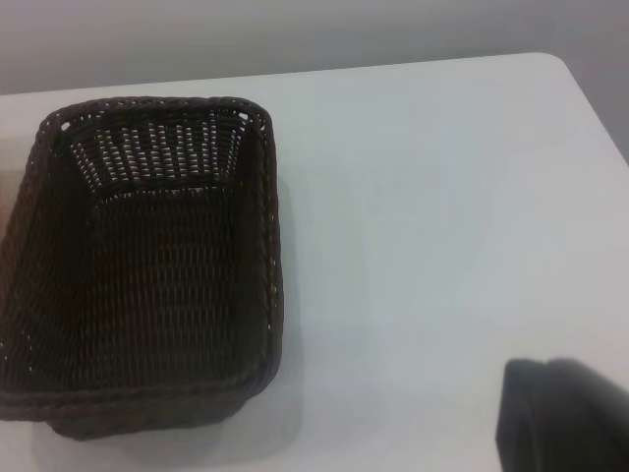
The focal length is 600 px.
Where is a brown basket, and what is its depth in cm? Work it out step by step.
Position in the image: (141, 272)
Endpoints: (141, 97), (141, 429)
Size in the image = 429 - 97 = 332 px
Physical size ~ 29.0 cm
Distance from the camera = focal length * physical size / size in the image = 600 * 29.0 / 332 = 52.4 cm
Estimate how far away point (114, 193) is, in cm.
59.5
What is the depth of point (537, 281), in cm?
53.7
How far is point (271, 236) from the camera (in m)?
0.462
